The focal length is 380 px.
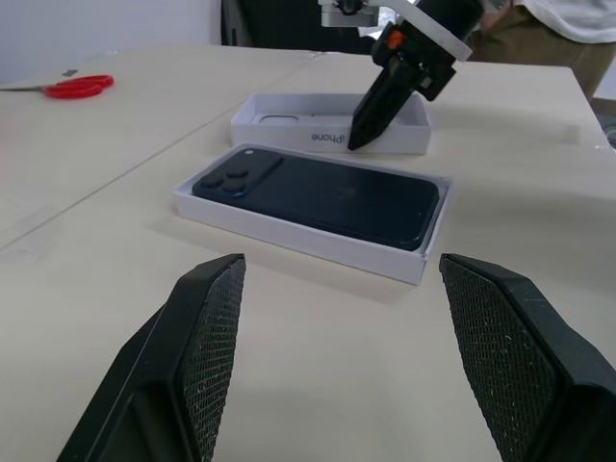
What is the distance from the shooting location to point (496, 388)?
7.4cm

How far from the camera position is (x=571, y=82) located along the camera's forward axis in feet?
1.71

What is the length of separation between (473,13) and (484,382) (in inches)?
10.24

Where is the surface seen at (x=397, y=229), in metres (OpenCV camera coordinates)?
(0.051, -0.002, 0.217)

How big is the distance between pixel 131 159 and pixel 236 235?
176mm

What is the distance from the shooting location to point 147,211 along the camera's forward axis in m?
0.29

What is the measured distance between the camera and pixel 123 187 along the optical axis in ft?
1.04

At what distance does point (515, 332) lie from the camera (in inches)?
2.67

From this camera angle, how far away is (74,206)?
0.974ft

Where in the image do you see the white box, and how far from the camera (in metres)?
[289,236], 0.234 metres

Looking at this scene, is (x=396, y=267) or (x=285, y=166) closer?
(x=396, y=267)

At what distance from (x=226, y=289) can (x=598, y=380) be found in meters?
0.07

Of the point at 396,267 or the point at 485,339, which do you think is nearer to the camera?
the point at 485,339

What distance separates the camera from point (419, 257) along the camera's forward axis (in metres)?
0.20

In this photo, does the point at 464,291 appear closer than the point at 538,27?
Yes

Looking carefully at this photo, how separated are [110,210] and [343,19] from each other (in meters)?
0.23

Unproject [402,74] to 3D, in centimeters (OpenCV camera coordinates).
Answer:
(6.9, -11.7, 27.7)

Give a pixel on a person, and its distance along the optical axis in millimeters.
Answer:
(540, 29), 920 millimeters

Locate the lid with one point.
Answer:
(289, 123)

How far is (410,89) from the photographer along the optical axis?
0.29 metres
